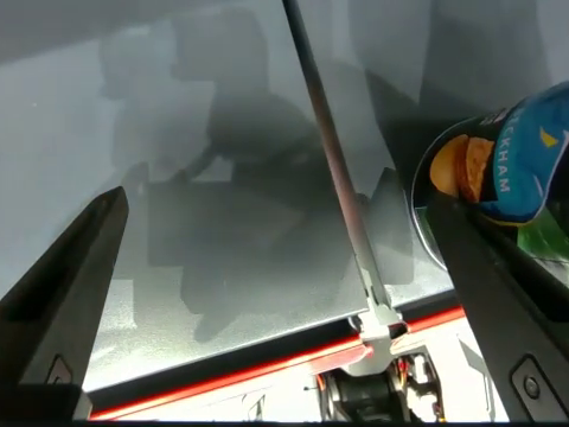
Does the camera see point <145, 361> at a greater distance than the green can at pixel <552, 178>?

Yes.

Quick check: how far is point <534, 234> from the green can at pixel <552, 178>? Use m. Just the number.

0.015

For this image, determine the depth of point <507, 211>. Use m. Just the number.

0.110

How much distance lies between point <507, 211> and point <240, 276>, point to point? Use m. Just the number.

0.091

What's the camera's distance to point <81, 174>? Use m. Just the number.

0.146

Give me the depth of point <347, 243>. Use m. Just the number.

0.157

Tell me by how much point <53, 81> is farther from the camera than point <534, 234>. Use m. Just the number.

0.043

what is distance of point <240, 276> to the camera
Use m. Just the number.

0.150

